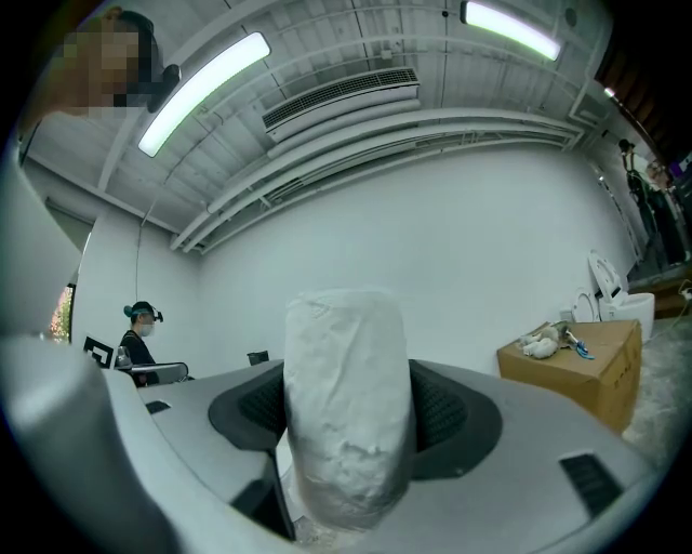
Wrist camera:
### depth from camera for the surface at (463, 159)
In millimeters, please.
About 1304 mm.

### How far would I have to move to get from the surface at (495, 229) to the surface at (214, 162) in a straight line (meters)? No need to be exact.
About 2.80 m.

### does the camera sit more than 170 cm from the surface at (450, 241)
No.

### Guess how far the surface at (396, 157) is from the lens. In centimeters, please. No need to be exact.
About 149 cm.

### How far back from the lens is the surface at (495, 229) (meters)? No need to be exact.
About 1.12 m.

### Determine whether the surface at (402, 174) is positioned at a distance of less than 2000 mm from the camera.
Yes.

